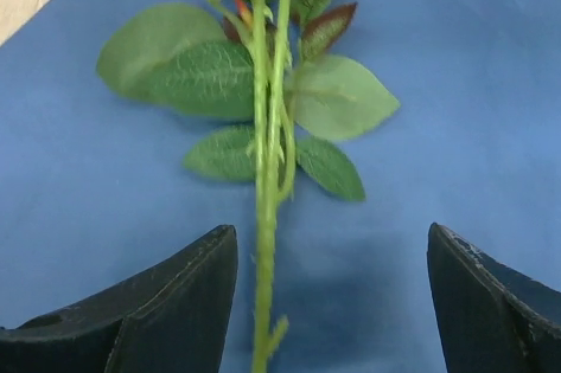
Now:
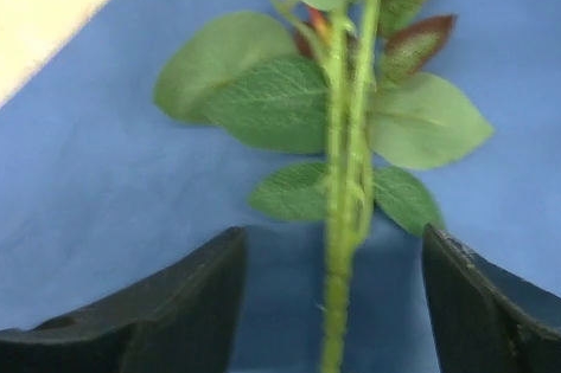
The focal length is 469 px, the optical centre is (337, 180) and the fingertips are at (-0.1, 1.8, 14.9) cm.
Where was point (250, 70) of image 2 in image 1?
[184, 52]
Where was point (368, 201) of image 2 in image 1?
[290, 161]
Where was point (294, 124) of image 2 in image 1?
[223, 96]
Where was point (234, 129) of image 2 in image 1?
[170, 101]
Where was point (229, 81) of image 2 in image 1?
[165, 61]
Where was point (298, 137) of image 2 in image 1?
[226, 107]
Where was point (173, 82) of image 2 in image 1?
[116, 57]
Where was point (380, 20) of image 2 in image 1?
[295, 9]
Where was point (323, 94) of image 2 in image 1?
[247, 70]
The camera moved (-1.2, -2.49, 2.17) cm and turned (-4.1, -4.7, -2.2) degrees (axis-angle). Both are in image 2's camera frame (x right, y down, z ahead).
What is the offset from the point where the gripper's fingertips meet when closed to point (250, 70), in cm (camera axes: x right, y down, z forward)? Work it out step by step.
Same point in image 1: (184, 52)
Lens distortion: small
Corrected for the turn = (184, 52) rotated by (4.1, 4.7, 2.2) degrees = (228, 13)
Shift in y = 13 - 70 = -57 px
Pixels from centre = 13 - 180 = -167 px
Depth = (focal length * move down - pixels from centre * move ahead) / shift = (469 * (-2.49) - (-167) * 2.17) / (-57) = (-1167.81 - (-362.39)) / (-57) = -805.42 / (-57) = 14.1 cm
Right of the camera = (x - centre x) * depth / focal length = (250 - 337) * 14.1 / 469 = -2.6 cm
Down from the camera = (y - centre y) * depth / focal length = (70 - 180) * 14.1 / 469 = -3.3 cm
Offset = (right, down, depth) - fingertips = (-2.6, -3.3, 14.1) - (-0.1, 1.8, 14.9) = (-2.5, -5.1, -0.8) cm
Between the fingers? no
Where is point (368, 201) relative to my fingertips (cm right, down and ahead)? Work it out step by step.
Same point in image 1: (290, 161)
Lens distortion: small
Corrected for the turn = (290, 161) rotated by (4.1, 4.7, 2.2) degrees = (330, 126)
Shift in y = 126 - 201 = -75 px
Pixels from centre = 126 - 180 = -54 px
Depth = (focal length * move down - pixels from centre * move ahead) / shift = (469 * (-2.49) - (-54) * 2.17) / (-75) = (-1167.81 - (-117.18)) / (-75) = -1050.63 / (-75) = 14.0 cm
Right of the camera = (x - centre x) * depth / focal length = (368 - 337) * 14.0 / 469 = 0.9 cm
Down from the camera = (y - centre y) * depth / focal length = (201 - 180) * 14.0 / 469 = 0.6 cm
Offset = (right, down, depth) - fingertips = (0.9, 0.6, 14.0) - (-0.1, 1.8, 14.9) = (1.0, -1.2, -0.9) cm
Between the fingers? maybe
